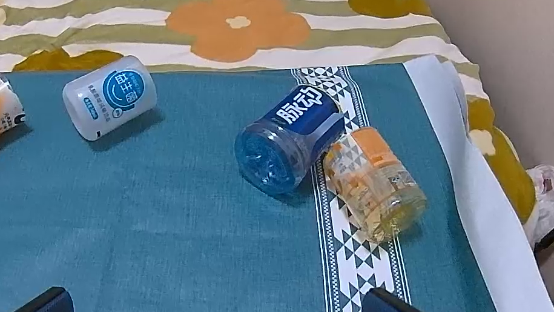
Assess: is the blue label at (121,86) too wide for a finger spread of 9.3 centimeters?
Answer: no
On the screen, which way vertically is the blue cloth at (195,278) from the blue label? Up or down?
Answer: down
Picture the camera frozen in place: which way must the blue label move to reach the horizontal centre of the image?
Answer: right
